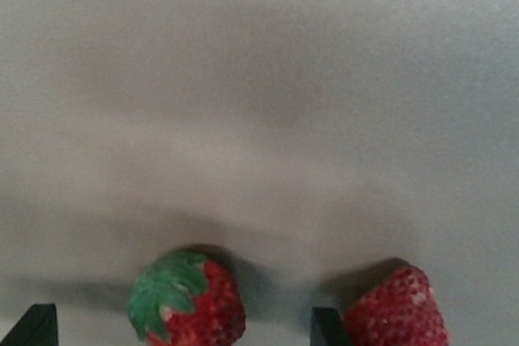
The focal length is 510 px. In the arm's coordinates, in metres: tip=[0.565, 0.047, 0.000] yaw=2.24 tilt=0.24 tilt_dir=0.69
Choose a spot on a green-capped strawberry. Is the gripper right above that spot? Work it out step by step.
Green-capped strawberry: at (188, 308)
Spot straight below the gripper: (188, 324)
Offset right in the picture ≈ 0.002 m
Offset up in the picture ≈ 0.022 m
Picture right, in the arm's axes = (cos(yaw), sin(yaw)) = (cos(2.24), sin(2.24)) = (-0.620, 0.784)
Picture up, in the arm's axes = (-sin(yaw), cos(yaw)) = (-0.784, -0.620)
Move = offset right × picture right + offset up × picture up = 0.002 × (-0.620, 0.784) + 0.022 × (-0.784, -0.620) = (-0.018, -0.012) m
Goal = tip + move = (0.565, 0.047) + (-0.018, -0.012) = (0.547, 0.035) m
Length of the move = √((-0.018)² + (-0.012)²) = 0.022 m
Lined up (within 0.02 m)? 0.022 ≥ 0.02, so no
